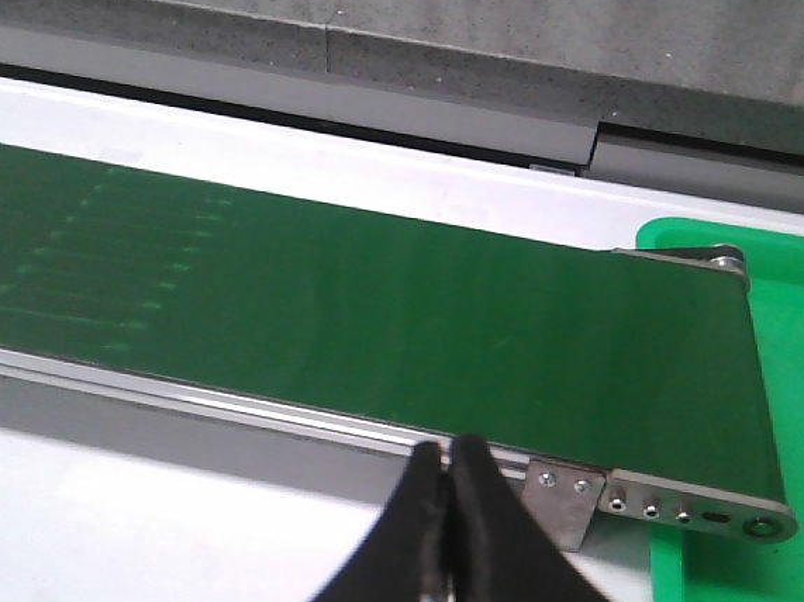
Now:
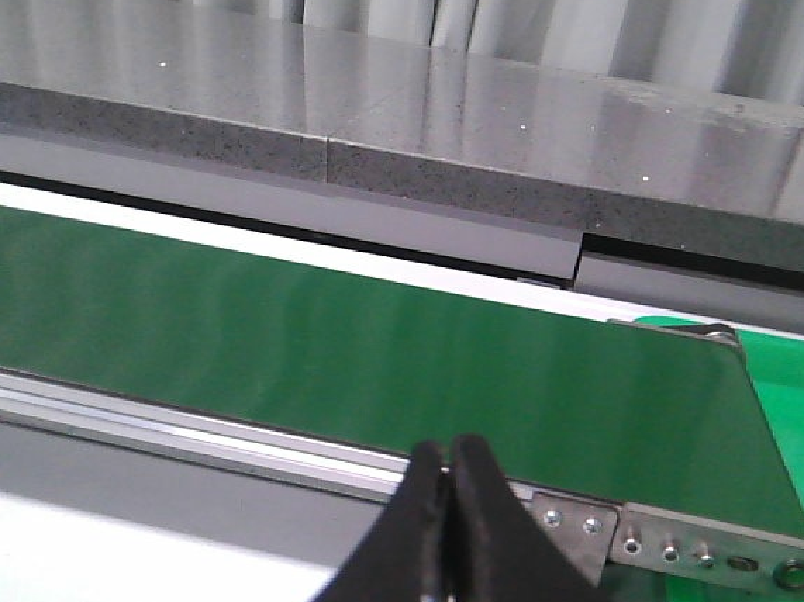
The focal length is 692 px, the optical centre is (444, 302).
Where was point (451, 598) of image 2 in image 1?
moved
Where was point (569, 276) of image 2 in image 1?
[584, 161]
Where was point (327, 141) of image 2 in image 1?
[325, 29]
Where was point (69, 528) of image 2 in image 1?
[125, 474]
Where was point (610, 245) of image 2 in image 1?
[627, 131]
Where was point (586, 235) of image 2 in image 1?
[602, 123]
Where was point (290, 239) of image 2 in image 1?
[296, 130]
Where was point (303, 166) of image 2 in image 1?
[302, 56]
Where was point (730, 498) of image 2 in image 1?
[710, 457]
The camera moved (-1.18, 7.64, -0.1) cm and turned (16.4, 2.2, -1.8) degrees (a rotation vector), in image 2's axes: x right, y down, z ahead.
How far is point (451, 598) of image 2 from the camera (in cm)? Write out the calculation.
Same point in image 1: it moved, so can't triangulate
Estimated depth ≈ 9.6 cm
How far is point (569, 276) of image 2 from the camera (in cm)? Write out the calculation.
Same point in image 1: (584, 161)
Lens distortion: small
Without the rotation = (584, 161) rotated by (-16.4, -2.2, 1.8) degrees = (556, 365)
Shift in y = 365 - 276 = 89 px
Pixels from centre = 365 - 302 = 63 px
Depth = (focal length × move down - pixels from centre × move ahead) / shift = (692 × 7.64 - 63 × (-0.1)) / 89 = (5286.88 - (-6.3)) / 89 = 5293.18 / 89 = 59.5 cm
